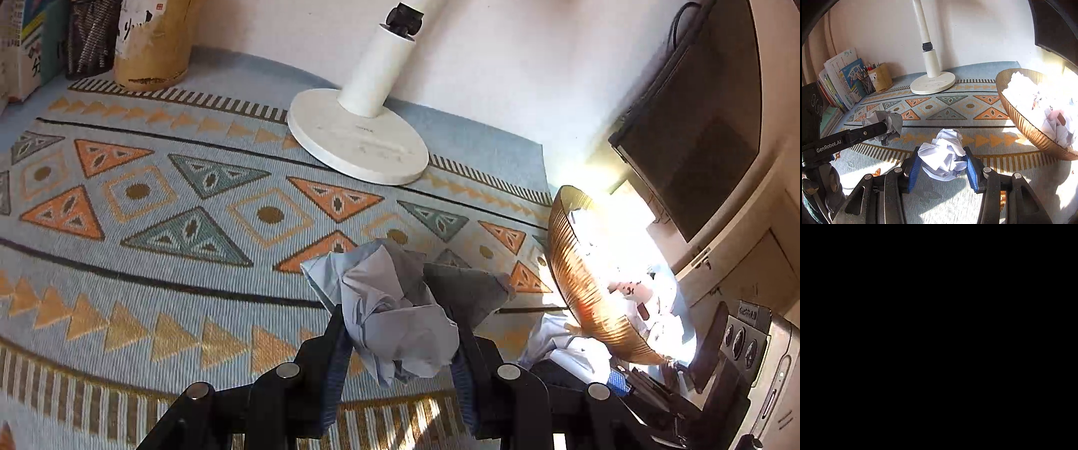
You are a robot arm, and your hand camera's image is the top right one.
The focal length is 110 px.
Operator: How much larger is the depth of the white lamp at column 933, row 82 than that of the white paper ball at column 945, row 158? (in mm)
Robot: 229 millimetres
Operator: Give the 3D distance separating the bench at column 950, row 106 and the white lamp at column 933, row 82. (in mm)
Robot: 127 millimetres
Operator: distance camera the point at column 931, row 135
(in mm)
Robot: 193 millimetres
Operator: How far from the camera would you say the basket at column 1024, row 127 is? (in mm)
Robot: 101 millimetres
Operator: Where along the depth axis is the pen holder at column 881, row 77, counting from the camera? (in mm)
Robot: 366 millimetres
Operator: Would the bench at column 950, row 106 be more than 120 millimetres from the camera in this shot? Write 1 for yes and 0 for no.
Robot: 1
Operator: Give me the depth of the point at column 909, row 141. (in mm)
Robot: 193 millimetres
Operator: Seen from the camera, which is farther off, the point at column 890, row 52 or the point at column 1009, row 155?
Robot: the point at column 890, row 52
